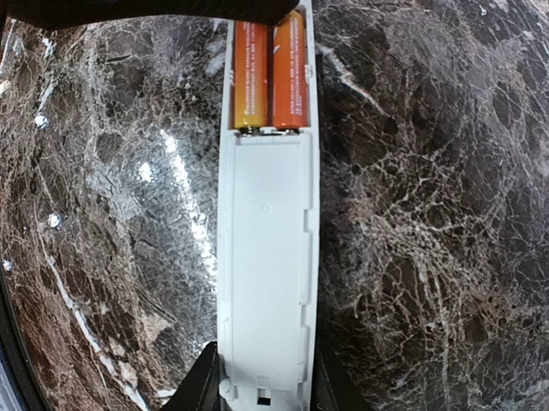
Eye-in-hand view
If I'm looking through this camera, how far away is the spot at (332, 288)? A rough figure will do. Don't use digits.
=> ten centimetres
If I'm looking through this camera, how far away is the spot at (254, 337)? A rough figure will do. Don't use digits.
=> eight centimetres
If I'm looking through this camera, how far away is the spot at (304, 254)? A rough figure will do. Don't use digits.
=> eight centimetres
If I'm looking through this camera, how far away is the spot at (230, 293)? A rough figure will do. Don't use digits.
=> eight centimetres
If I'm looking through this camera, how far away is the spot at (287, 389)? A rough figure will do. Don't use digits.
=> eight centimetres
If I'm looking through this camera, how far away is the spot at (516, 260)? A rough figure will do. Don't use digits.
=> eight centimetres
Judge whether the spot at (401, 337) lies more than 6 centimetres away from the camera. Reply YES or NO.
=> YES
